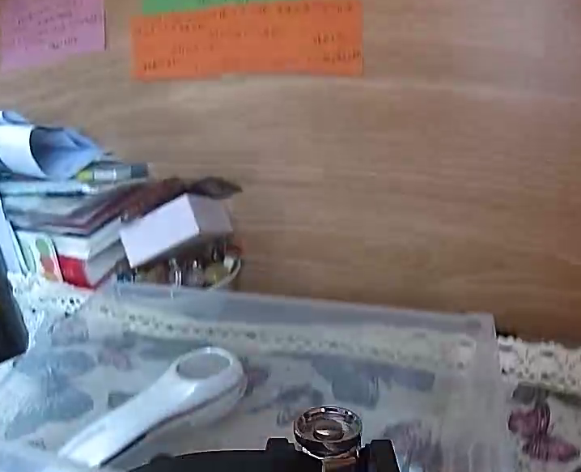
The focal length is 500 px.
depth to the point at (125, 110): 44.9 centimetres.
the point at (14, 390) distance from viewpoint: 32.4 centimetres.
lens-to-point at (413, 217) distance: 40.3 centimetres.
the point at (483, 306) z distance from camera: 40.7 centimetres.
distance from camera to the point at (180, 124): 43.8 centimetres.
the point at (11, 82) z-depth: 47.3 centimetres.
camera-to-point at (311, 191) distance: 42.3 centimetres.
